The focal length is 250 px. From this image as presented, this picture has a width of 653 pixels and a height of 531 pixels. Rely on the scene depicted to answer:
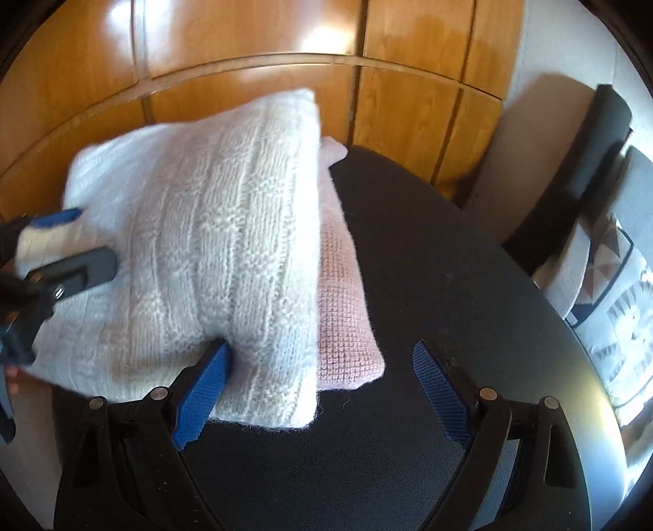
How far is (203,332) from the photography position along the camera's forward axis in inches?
3.81

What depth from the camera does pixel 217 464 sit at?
97mm

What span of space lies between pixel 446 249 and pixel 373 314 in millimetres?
109

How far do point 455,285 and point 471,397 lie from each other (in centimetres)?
14.5

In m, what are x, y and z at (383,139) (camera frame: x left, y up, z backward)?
(-0.146, 0.317, -0.526)

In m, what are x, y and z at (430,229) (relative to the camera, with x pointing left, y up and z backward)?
(-0.109, 0.043, -0.234)

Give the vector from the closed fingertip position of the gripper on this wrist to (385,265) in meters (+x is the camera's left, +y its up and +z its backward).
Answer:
(-0.050, 0.042, -0.068)

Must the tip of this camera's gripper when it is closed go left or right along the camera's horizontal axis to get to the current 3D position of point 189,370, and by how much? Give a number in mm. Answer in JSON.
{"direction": "left", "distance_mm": 49}

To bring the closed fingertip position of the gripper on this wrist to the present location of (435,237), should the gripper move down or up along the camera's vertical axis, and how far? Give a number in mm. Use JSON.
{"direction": "up", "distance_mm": 71}

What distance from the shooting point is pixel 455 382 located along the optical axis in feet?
0.232

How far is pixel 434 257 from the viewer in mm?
208

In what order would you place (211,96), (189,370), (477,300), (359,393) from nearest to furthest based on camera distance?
(189,370), (359,393), (477,300), (211,96)

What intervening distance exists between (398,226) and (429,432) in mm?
180

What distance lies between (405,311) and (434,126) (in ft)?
2.098

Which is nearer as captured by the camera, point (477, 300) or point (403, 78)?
point (477, 300)

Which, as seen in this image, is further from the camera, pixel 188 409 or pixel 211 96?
pixel 211 96

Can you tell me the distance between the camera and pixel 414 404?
127 millimetres

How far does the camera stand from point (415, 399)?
0.424 feet

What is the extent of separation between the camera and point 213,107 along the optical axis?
29.4 cm

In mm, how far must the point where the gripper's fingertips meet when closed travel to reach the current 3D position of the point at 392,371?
50

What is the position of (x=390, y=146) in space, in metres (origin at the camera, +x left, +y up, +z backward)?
(-0.172, 0.316, -0.554)

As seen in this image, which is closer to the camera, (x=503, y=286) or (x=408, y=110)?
(x=503, y=286)

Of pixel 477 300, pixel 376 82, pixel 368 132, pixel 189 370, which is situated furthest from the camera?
pixel 368 132

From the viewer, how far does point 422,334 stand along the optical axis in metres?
0.159

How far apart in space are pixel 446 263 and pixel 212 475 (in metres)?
0.235

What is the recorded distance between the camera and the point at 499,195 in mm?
800

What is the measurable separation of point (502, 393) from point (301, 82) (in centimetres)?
48.4
